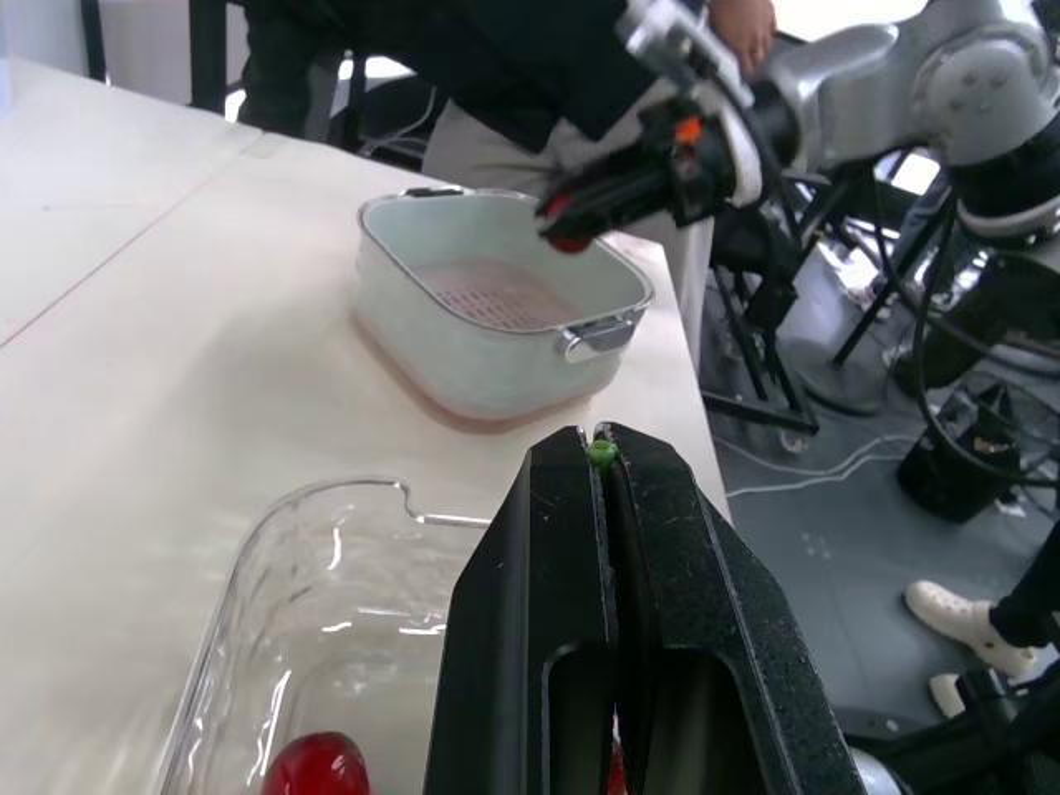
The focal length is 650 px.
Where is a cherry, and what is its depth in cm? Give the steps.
Pixel: (318, 762)
Edges: (272, 763), (363, 763)
Apparent size = 363 − 272 = 91 px
True size ≈ 2.7 cm
Distance from the camera = focal length × true size / apparent size = 650 × 2.7 / 91 = 19.3 cm
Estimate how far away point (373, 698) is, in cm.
23.6
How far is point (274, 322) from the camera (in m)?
0.39
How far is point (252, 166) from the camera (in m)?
0.56
